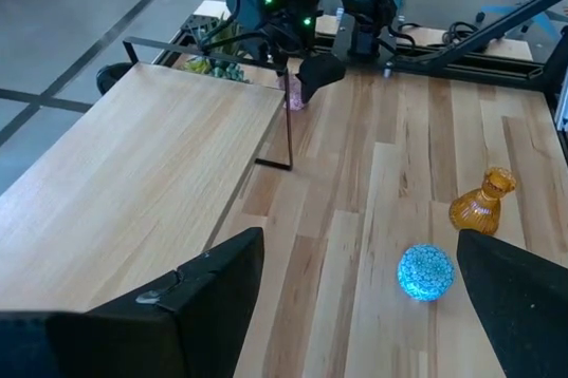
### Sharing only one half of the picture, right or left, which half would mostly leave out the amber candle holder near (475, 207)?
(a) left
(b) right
a

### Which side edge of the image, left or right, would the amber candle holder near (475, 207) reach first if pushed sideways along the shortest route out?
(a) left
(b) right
b

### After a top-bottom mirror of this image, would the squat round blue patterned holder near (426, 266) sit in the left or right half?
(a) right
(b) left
a

